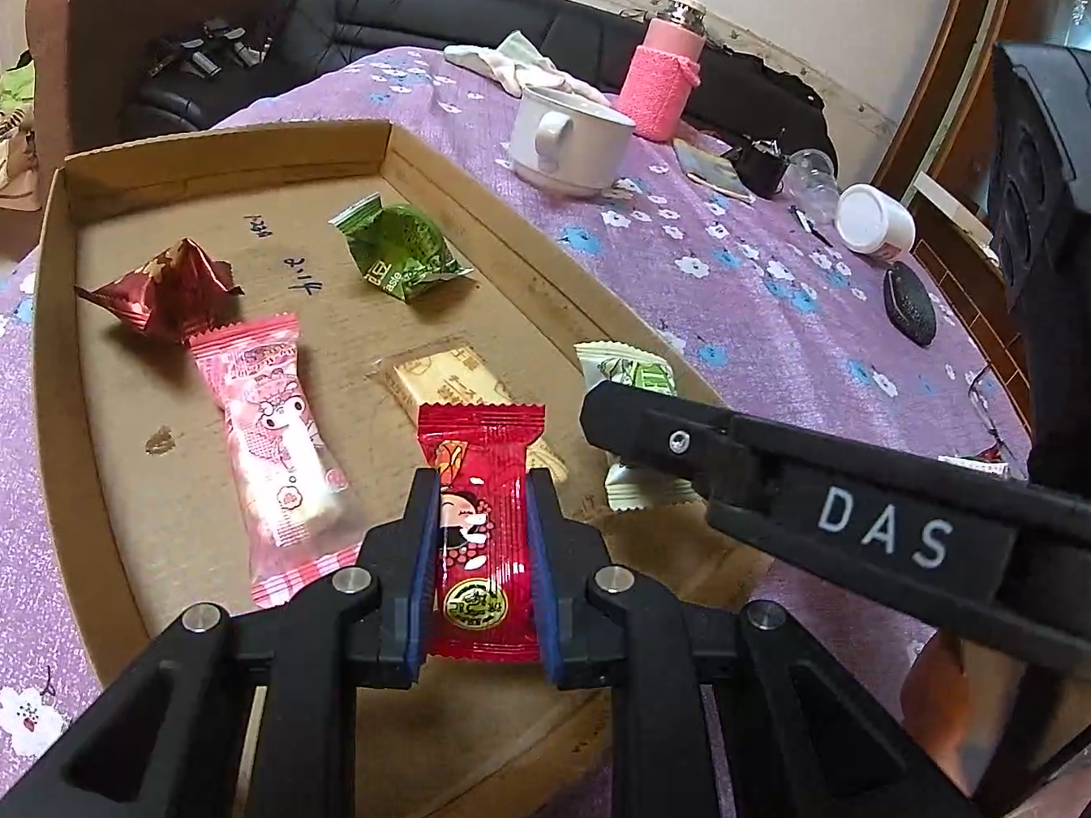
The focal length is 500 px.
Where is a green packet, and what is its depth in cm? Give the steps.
Location: (402, 254)
Opposite edges: (362, 276), (431, 221)
Span in pixels = sqrt((431 - 362)**2 + (276 - 221)**2) = 88 px
Actual span ~ 4.0 cm
Depth = focal length * actual span / span in pixels = 500 * 4.0 / 88 = 22.7 cm
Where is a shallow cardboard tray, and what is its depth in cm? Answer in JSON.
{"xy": [461, 756], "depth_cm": 10.0}
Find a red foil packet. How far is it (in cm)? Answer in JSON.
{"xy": [474, 445], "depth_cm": 12.5}
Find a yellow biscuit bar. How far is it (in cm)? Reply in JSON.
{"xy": [443, 372], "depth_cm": 17.8}
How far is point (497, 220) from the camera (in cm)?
24.5
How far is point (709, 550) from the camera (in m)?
0.162
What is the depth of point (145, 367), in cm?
15.6
